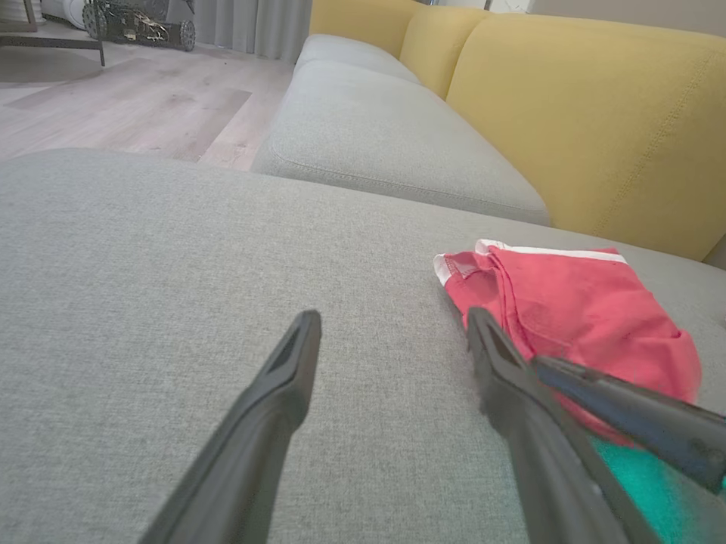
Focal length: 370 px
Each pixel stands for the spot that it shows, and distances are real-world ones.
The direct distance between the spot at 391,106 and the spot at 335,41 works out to 150.3 centimetres.
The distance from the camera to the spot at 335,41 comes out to 212.1 centimetres.
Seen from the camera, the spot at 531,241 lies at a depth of 42.1 centimetres.
